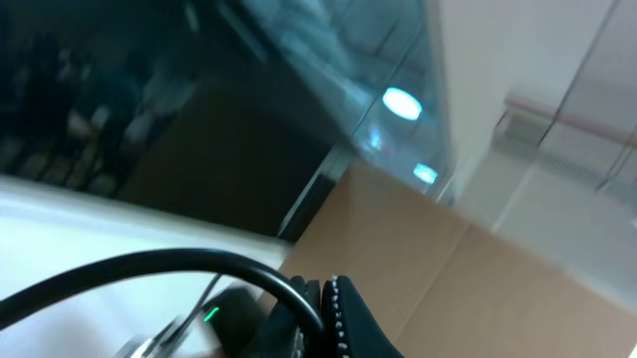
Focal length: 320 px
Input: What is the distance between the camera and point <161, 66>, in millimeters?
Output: 648 millimeters
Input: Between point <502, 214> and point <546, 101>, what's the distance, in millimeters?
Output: 943 millimeters
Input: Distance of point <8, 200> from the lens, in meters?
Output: 0.431 meters
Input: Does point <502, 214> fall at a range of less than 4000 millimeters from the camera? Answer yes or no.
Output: yes
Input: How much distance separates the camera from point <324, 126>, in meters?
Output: 1.149 meters
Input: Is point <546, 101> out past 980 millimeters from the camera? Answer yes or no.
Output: yes
